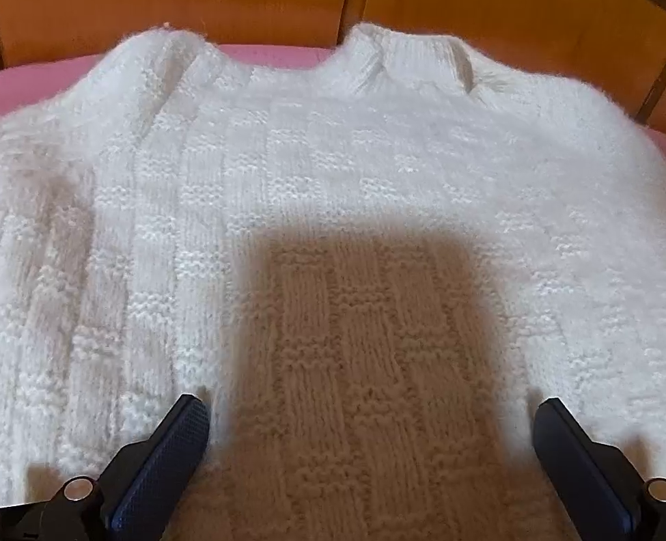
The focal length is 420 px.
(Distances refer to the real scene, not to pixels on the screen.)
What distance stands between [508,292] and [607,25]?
36.8 cm

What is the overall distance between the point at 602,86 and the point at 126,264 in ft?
1.555

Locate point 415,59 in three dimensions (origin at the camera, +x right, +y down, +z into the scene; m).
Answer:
(0.049, -0.132, 0.237)

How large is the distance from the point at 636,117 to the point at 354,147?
0.426 m

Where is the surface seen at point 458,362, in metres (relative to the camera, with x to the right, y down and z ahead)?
(0.041, 0.030, 0.131)

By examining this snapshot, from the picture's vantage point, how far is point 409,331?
5.41 inches

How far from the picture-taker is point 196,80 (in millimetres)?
207

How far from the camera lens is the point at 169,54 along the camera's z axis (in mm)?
197

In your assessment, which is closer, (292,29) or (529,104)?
(529,104)

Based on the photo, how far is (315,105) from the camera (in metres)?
0.215

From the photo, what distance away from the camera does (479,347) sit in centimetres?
13.5

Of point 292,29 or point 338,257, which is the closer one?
point 338,257

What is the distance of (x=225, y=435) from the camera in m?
0.109

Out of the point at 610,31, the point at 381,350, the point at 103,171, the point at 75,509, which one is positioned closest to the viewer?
the point at 75,509

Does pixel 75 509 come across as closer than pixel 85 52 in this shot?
Yes

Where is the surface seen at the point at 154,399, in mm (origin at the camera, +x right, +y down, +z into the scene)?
(-53, 37, 112)

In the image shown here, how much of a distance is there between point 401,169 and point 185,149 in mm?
99

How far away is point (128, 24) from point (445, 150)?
31.4 cm

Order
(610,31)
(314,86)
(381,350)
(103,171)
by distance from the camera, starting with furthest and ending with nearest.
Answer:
1. (610,31)
2. (314,86)
3. (103,171)
4. (381,350)

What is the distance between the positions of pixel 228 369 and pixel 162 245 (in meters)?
0.054

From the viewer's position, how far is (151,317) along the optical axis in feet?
0.419

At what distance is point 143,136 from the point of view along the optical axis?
17.8 centimetres

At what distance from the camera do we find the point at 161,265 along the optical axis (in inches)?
5.48
